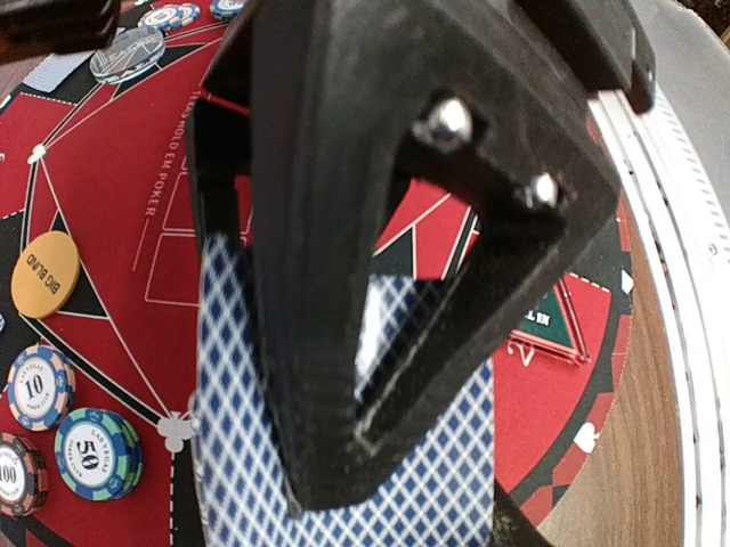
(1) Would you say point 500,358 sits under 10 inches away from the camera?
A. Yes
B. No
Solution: A
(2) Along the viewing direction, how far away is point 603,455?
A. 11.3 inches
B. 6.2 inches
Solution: B
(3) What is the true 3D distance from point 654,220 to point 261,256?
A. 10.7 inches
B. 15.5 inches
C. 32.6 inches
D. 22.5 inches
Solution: A
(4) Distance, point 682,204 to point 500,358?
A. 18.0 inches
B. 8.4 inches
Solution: B
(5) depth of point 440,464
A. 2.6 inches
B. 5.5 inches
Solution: A
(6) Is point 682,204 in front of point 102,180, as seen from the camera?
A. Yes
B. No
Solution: B
